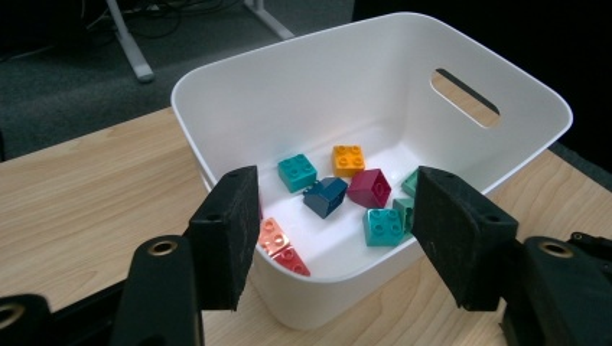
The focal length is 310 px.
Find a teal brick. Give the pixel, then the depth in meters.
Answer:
(298, 173), 0.324 meters

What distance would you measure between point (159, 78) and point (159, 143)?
1249mm

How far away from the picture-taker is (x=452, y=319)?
0.277 meters

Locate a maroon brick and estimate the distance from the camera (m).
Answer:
[370, 189], 0.313 m

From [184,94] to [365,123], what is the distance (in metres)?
0.238

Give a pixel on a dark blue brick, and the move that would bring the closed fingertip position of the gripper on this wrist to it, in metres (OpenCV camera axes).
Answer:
[325, 196], offset (0.009, 0.015, 0.191)

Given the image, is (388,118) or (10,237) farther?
(388,118)

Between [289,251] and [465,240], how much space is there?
0.214m

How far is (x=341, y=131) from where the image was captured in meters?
0.381

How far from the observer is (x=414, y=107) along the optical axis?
0.360 metres

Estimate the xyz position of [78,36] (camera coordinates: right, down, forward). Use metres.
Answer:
(-0.955, -0.575, 1.303)

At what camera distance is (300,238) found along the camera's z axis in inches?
12.05

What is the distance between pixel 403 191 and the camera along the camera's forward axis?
1.146ft

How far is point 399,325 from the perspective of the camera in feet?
0.887

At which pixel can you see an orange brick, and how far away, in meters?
[348, 159], 0.345 meters

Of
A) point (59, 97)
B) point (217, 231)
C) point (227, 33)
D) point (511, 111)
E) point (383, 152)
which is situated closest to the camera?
point (217, 231)

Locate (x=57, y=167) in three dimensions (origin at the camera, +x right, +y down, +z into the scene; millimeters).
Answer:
(-270, -6, 336)

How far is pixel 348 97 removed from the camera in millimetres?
347

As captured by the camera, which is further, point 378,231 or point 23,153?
point 23,153

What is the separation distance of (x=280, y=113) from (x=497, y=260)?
10.05 inches

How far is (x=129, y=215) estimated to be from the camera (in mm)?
310
